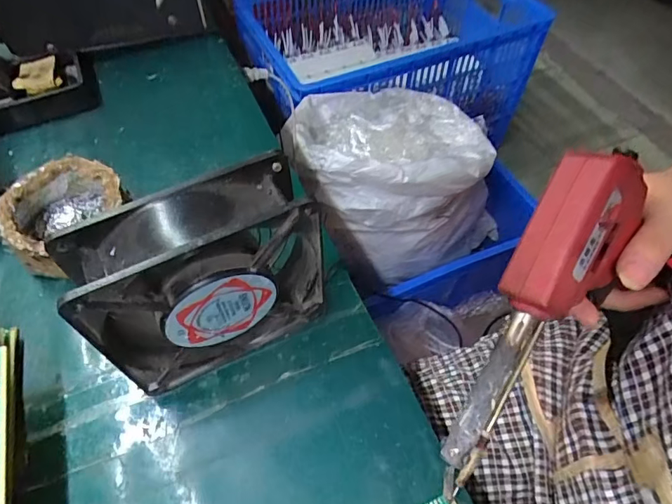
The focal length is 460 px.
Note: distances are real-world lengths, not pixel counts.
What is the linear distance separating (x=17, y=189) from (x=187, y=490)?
23.4 cm

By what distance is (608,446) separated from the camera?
320 millimetres

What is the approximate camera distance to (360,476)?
253mm

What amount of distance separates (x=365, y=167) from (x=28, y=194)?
0.540 metres

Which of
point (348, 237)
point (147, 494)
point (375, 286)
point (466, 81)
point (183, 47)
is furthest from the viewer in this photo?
point (466, 81)

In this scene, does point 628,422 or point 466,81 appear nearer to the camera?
point 628,422

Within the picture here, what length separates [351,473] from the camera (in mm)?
253

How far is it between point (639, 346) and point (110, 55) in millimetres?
484

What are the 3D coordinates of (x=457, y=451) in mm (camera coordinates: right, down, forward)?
(58, 95, 223)

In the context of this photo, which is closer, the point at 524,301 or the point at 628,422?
the point at 524,301

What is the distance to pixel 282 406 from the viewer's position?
0.272m

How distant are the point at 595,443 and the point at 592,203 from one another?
0.193 m

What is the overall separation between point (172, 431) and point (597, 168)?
26.3 cm

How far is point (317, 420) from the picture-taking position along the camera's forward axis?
26.6 cm

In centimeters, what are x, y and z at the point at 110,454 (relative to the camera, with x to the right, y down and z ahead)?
(-12.8, 11.5, 25.4)

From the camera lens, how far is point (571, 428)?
335mm

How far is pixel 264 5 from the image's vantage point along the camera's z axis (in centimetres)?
134.4

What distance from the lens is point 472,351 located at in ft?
1.432

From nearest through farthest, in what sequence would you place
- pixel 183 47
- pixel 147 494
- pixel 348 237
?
pixel 147 494 < pixel 183 47 < pixel 348 237

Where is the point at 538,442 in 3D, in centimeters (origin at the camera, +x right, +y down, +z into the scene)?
(15.5, 14.6, 35.9)

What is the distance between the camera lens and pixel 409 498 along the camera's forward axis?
0.248m

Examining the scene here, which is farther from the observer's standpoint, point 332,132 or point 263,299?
point 332,132

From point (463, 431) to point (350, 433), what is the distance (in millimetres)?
69
